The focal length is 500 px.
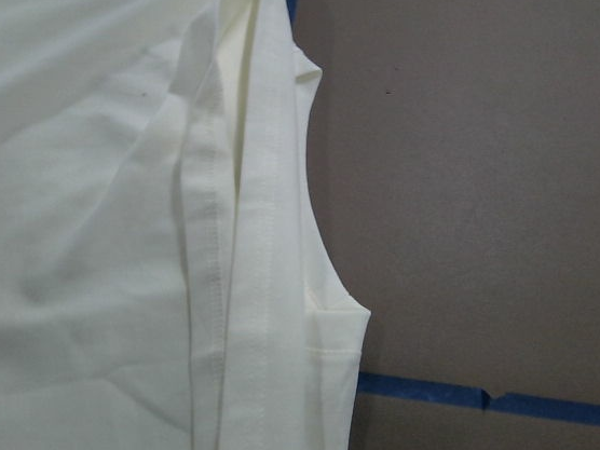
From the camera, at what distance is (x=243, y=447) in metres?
0.23

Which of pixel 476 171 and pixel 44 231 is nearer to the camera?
pixel 44 231

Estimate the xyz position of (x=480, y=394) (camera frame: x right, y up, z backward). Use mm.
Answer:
(88, -83, -246)

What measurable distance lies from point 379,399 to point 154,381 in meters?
0.11

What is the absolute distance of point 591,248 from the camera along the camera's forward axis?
28.2 cm

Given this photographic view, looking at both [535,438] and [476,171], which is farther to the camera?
[476,171]

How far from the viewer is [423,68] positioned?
1.110ft

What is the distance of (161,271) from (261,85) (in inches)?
5.49

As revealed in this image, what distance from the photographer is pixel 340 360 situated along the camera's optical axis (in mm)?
247

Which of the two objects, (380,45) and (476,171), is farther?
(380,45)

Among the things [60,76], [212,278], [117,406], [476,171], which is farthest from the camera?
[60,76]

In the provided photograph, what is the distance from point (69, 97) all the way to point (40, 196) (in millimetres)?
74

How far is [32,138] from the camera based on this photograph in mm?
307

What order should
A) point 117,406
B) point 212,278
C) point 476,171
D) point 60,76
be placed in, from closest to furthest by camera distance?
point 117,406 < point 212,278 < point 476,171 < point 60,76

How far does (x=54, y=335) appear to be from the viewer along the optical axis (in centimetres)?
24.8

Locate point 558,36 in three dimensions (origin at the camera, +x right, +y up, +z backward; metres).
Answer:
(0.178, 0.130, -0.351)

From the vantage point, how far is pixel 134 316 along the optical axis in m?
0.26

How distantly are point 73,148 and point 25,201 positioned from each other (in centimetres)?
4.3

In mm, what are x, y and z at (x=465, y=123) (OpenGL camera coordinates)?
(104, 64, -319)

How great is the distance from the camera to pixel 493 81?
33.4 cm

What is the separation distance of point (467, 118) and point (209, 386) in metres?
0.22

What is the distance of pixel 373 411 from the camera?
241 millimetres

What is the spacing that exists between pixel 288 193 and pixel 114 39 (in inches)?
6.78
